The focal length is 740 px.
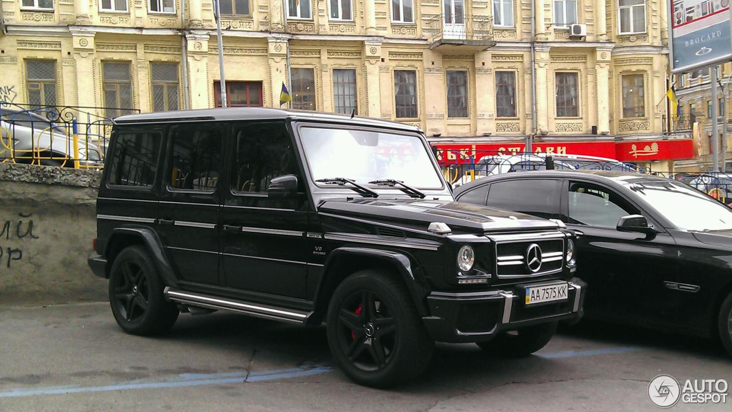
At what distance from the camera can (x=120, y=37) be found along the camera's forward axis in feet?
89.3

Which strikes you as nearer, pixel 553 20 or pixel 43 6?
pixel 43 6

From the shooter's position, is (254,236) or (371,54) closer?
(254,236)

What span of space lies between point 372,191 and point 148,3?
24.2 metres

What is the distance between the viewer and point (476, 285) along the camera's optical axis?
503 cm

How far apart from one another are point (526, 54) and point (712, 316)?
27.3m

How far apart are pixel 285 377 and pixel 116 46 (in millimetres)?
24294

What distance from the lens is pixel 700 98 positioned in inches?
2672

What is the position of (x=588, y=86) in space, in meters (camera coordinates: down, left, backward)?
(-5.35, -9.95, -33.09)

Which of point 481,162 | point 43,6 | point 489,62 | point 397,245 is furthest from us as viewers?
point 489,62

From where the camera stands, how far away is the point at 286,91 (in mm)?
23625

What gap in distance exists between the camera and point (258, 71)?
28812 millimetres

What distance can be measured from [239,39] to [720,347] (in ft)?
80.1

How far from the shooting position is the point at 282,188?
18.6 feet

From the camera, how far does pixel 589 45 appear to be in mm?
32625

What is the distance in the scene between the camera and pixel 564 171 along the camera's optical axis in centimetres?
759

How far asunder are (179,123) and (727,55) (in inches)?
533

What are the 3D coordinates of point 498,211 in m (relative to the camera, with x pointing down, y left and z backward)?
(0.04, -1.05, -5.82)

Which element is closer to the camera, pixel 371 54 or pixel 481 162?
pixel 481 162

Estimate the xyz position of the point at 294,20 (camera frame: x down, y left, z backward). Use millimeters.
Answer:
(-7254, 2814, -29047)

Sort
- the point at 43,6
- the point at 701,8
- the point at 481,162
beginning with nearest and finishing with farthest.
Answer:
the point at 481,162 → the point at 701,8 → the point at 43,6

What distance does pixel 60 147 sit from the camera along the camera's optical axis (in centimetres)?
1241

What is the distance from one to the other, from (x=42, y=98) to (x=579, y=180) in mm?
23848
